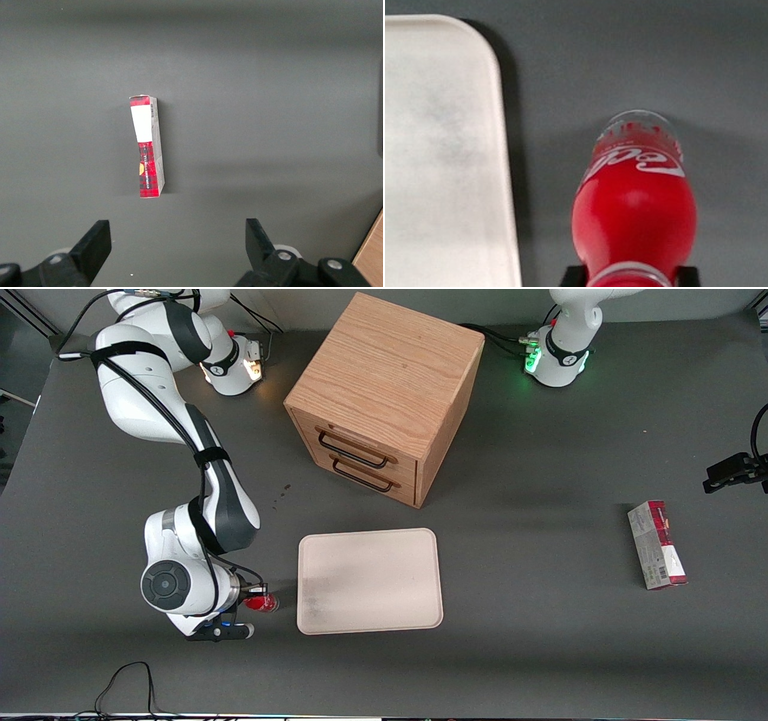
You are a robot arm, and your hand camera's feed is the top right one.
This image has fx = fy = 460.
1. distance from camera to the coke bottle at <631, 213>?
approx. 15.7 cm
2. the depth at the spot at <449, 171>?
approx. 29.2 cm
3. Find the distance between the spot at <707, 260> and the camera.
approx. 29.2 cm
